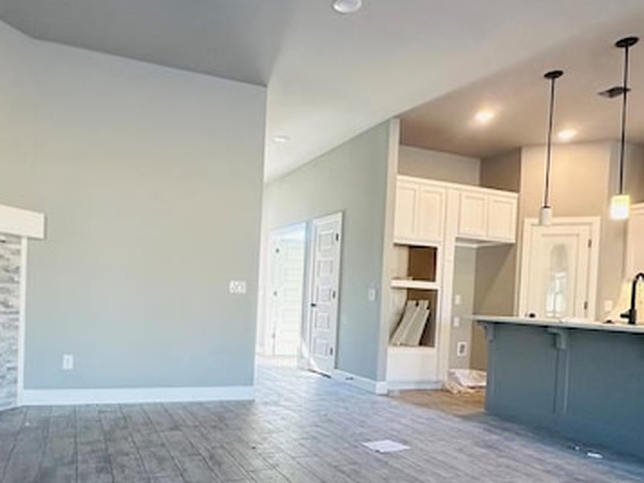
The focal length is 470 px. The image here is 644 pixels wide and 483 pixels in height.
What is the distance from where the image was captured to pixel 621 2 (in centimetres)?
406

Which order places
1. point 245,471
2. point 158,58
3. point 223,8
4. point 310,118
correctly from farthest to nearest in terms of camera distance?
1. point 310,118
2. point 158,58
3. point 223,8
4. point 245,471

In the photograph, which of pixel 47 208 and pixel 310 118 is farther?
pixel 310 118

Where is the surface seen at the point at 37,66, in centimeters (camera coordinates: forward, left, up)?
(401, 253, 155)

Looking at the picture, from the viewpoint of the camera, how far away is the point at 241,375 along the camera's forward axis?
475 cm

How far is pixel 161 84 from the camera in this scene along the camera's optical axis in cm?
463

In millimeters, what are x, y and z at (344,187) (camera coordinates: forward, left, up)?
(6873, -225, 700)

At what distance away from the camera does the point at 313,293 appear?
738cm

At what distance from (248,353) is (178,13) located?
312 centimetres

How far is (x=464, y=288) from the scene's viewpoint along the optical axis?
7.40m

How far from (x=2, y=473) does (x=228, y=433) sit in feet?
5.39

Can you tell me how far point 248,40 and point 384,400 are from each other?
3.87 m

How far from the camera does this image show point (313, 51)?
14.8ft

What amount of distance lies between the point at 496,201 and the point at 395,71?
9.32 ft

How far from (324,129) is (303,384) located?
130 inches

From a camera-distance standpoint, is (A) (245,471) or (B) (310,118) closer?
(A) (245,471)

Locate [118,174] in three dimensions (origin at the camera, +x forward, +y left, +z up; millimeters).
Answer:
(4330, 1949, 635)

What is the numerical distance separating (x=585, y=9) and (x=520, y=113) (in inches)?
79.7

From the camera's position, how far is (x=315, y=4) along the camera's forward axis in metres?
3.81

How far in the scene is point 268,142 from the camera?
700 cm

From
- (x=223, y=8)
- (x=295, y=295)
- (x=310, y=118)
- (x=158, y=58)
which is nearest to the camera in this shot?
(x=223, y=8)

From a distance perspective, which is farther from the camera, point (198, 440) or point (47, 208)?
point (47, 208)

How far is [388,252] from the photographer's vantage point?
235 inches
